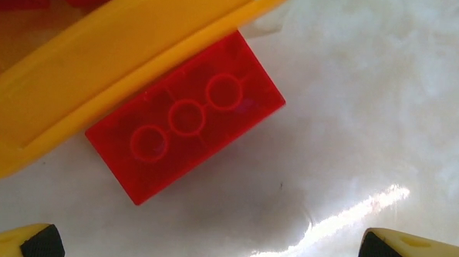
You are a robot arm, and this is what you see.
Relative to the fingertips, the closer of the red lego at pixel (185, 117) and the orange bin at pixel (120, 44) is the red lego.
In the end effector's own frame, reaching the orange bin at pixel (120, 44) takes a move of 1.0 inches left, 2.2 inches up and 0.9 inches forward.
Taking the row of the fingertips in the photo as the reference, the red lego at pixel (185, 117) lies above it.
